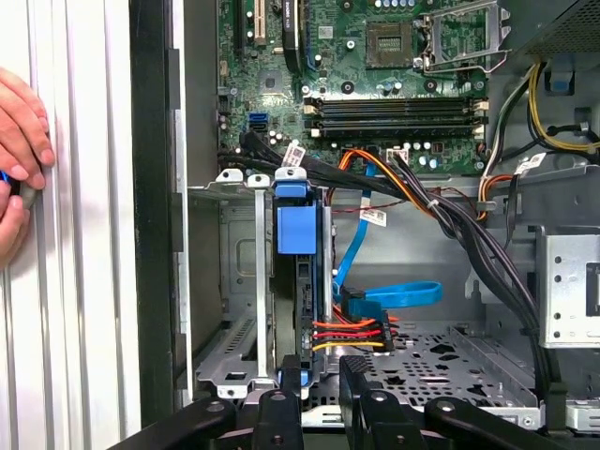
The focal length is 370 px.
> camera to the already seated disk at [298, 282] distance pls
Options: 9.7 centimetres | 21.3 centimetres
21.3 centimetres
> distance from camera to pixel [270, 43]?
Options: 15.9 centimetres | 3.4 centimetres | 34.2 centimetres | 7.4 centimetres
34.2 centimetres
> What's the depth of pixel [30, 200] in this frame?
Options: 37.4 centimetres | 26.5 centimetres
37.4 centimetres
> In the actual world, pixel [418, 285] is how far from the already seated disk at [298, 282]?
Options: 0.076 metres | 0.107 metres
0.076 metres
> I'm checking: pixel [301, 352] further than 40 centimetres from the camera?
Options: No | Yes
No
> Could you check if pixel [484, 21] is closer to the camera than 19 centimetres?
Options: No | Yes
No
